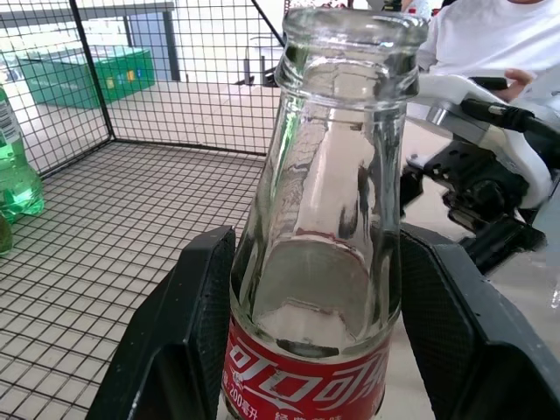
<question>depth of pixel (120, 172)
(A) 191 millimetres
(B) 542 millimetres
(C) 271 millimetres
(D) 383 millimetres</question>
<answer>D</answer>
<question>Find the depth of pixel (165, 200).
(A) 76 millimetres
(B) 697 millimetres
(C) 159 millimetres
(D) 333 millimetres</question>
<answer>D</answer>
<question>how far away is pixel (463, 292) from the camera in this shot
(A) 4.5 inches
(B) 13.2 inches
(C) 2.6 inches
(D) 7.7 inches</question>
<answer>C</answer>
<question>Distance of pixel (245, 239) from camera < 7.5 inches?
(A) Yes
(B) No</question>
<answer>A</answer>
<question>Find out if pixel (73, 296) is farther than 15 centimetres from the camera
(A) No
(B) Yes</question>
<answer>B</answer>
